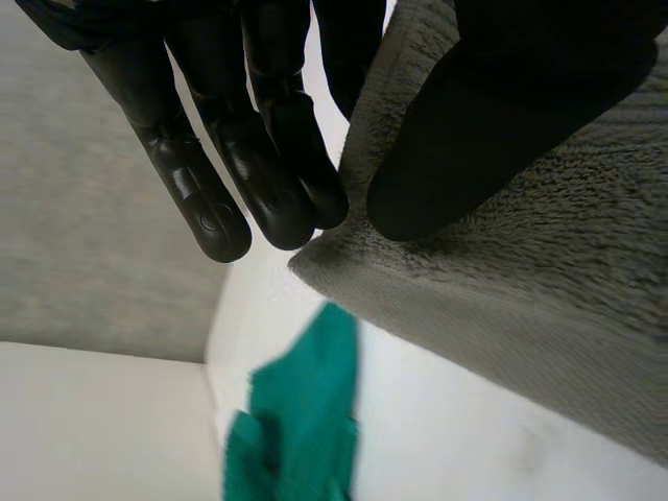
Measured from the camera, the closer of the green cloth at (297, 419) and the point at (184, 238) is the green cloth at (297, 419).
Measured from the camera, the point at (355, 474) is 10 inches away.
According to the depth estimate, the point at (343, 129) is 16 inches from the camera.
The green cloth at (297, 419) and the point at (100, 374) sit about 16 inches from each other.
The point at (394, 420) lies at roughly 10 inches from the camera.
